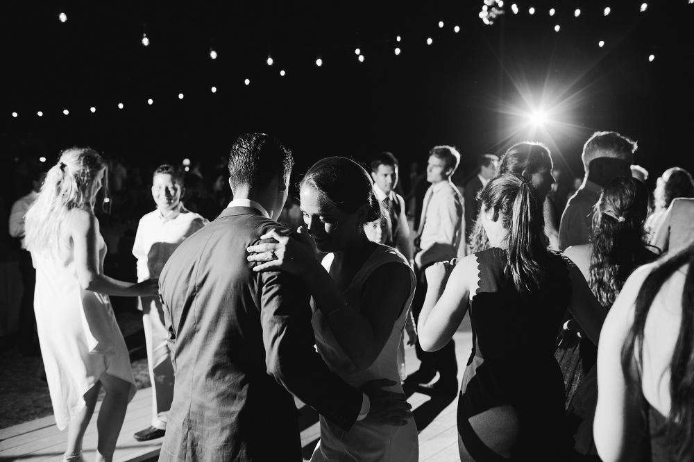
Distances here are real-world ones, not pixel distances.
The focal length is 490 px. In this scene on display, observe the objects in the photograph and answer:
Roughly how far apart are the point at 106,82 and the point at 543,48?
26.8 ft

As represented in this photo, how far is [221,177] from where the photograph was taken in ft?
22.9

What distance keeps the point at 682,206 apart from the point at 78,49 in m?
7.19

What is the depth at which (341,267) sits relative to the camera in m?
1.53

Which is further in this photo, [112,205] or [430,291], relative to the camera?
[112,205]

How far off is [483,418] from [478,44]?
31.9ft

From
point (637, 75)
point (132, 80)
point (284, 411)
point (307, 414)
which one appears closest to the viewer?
point (284, 411)

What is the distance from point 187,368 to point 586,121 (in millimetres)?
12243

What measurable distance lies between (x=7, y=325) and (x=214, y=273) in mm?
4785

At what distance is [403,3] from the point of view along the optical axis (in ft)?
21.7

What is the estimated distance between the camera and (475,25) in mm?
7293

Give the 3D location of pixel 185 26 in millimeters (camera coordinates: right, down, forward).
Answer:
(-2185, -2777, 6613)

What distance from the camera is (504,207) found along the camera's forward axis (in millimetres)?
1521

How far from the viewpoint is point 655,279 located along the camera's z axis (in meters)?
0.79

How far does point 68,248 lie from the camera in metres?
2.34

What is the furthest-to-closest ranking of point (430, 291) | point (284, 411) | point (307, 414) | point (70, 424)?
point (307, 414)
point (70, 424)
point (430, 291)
point (284, 411)

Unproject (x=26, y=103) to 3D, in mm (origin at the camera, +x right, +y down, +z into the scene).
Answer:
(-4662, -1854, 7109)

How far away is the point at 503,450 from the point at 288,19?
719 cm

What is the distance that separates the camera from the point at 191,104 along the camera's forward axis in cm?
1137

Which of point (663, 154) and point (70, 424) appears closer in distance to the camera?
point (70, 424)

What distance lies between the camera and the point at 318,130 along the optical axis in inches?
446

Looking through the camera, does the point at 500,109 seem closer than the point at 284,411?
No

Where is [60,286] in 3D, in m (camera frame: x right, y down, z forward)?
(-1.39, 0.27, 2.38)
